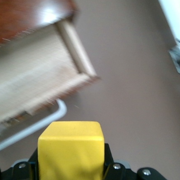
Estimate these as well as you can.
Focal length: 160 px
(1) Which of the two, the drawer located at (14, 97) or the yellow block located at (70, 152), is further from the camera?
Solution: drawer
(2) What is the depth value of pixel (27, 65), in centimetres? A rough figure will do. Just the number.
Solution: 33
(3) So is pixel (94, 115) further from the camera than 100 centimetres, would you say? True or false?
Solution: false
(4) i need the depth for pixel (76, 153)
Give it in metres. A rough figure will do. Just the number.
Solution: 0.12
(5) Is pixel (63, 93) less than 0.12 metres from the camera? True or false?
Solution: false
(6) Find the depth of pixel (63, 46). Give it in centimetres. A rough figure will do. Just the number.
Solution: 35
